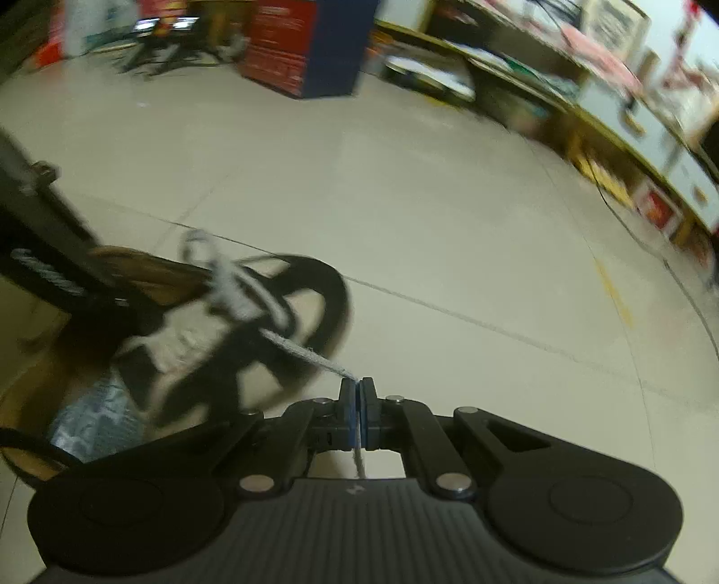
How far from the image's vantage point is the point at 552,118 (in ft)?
3.098

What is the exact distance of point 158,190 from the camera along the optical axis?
1.019ft

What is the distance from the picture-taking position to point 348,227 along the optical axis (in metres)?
0.342

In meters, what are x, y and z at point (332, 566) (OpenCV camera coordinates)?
(-0.003, 0.036, 0.036)

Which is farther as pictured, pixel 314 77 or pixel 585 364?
pixel 314 77

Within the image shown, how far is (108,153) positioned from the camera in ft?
1.104

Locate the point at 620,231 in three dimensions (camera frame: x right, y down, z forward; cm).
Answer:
(73.0, -20.3, 68.8)

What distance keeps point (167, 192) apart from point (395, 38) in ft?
3.131

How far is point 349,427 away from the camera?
9.5 centimetres

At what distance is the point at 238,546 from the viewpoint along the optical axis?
0.038m

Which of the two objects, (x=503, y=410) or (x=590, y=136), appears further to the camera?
(x=590, y=136)

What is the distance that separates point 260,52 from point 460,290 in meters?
0.661

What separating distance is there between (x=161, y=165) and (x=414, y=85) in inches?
33.31

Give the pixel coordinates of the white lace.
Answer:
(305, 353)

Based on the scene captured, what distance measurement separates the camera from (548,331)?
32.8 centimetres

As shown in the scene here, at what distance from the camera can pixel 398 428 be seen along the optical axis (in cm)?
9.3

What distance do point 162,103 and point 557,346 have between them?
739 millimetres

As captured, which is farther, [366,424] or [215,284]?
[215,284]
